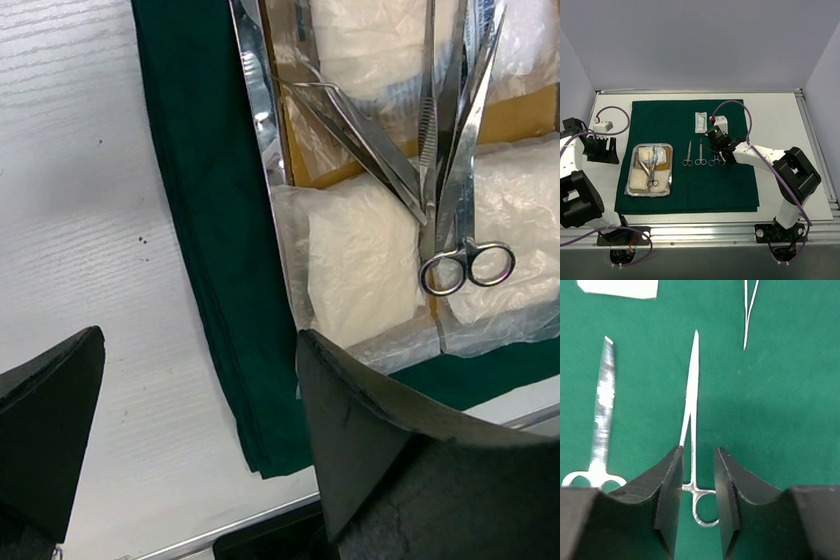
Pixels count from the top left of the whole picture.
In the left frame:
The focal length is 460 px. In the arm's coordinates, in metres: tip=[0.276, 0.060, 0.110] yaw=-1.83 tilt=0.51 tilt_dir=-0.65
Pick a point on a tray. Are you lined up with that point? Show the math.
Tray: at (257, 117)
Where the gripper would land: (169, 242)
Error right in the image ≈ 0.038 m
Error up in the image ≈ 0.062 m
Image right, in the arm's axes = (cos(yaw), sin(yaw)) = (cos(-1.83), sin(-1.83)) = (-0.256, -0.967)
Image up, in the arm's axes = (-sin(yaw), cos(yaw)) = (0.967, -0.256)
Move = error right * image right + error up * image up = 0.038 * (-0.256, -0.967) + 0.062 * (0.967, -0.256) = (0.050, -0.053) m
New position = tip + move = (0.276, 0.060) + (0.050, -0.053) = (0.326, 0.007) m
Distance to move = sqrt(0.050^2 + (-0.053)^2) = 0.073 m
Lined up (within 0.02 m)? 0.073 >= 0.02, so no
